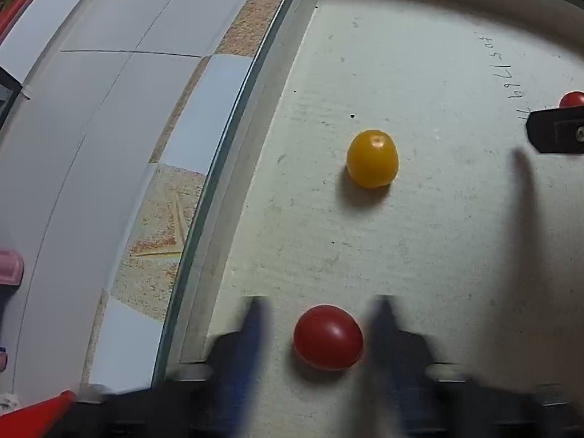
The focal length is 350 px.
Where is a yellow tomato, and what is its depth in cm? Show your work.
Location: (372, 159)
Edge pixels: (372, 129), (372, 190)
Apparent size = 190 - 129 = 61 px
Physical size ≈ 2.3 cm
Distance = focal length * physical size / apparent size = 350 * 2.3 / 61 = 13.2 cm
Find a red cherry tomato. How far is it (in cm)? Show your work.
Location: (329, 337)
Edge pixels: (292, 335), (363, 341)
Apparent size = sqrt((363 - 292)^2 + (341 - 335)^2) = 71 px
Physical size ≈ 2.3 cm
Distance = focal length * physical size / apparent size = 350 * 2.3 / 71 = 11.3 cm
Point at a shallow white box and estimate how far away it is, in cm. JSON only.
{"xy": [431, 65], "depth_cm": 15.6}
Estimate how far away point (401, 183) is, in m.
0.140
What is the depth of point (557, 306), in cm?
12.3
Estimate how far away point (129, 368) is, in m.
0.128
